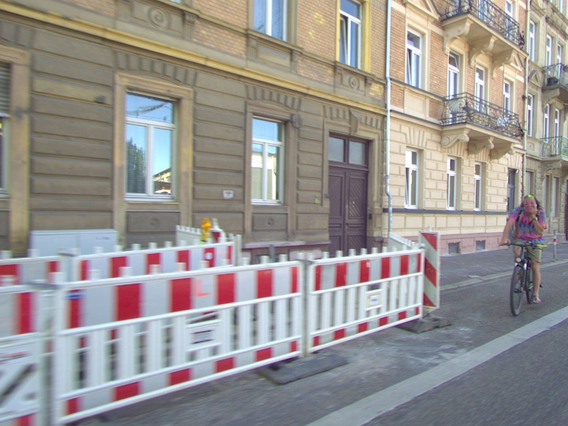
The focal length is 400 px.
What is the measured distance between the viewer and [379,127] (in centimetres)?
1120

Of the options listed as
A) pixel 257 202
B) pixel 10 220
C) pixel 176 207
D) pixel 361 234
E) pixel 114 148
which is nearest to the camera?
pixel 10 220

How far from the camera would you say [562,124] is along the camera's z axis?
68.8 feet

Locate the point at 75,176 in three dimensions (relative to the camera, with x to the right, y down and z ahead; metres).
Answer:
(-3.30, -0.55, 6.51)

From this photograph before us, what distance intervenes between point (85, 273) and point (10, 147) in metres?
3.36

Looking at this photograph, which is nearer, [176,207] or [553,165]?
[176,207]

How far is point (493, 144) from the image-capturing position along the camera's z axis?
1544 centimetres

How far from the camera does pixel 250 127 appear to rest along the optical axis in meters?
9.01

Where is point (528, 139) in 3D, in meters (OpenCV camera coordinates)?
(10.97, -3.19, 17.62)

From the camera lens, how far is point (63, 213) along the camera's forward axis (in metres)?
6.37

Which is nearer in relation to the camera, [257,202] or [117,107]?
[117,107]

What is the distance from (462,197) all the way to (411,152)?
2.88 m

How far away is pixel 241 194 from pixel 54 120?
11.5 feet

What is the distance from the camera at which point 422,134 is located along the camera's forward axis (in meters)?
12.5

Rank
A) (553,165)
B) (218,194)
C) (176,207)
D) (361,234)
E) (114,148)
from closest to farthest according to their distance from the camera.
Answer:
1. (114,148)
2. (176,207)
3. (218,194)
4. (361,234)
5. (553,165)

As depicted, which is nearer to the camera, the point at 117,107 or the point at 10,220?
the point at 10,220

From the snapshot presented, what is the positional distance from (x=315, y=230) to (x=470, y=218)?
7695mm

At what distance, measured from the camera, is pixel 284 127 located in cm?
937

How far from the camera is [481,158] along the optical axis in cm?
1513

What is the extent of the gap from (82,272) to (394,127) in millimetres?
9717

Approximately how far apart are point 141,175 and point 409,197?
321 inches

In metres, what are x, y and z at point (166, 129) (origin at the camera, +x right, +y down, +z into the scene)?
(-2.35, -1.61, 8.19)

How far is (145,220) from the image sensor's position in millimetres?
7209
